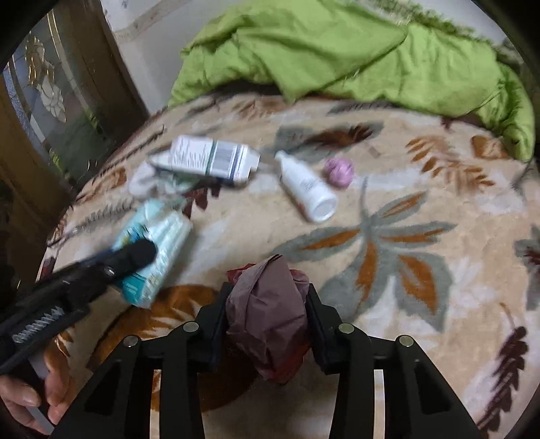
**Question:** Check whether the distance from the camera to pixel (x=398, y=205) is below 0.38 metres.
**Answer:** Yes

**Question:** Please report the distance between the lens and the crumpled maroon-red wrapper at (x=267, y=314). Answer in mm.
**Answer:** I'd estimate 88 millimetres.

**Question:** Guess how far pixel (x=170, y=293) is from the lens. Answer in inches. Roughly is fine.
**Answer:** That's 6 inches.

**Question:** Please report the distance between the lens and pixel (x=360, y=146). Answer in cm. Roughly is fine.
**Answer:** Its depth is about 23 centimetres.

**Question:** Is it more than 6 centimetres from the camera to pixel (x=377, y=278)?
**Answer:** Yes

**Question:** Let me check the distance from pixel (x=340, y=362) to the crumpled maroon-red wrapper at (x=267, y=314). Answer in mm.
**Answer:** roughly 39 millimetres

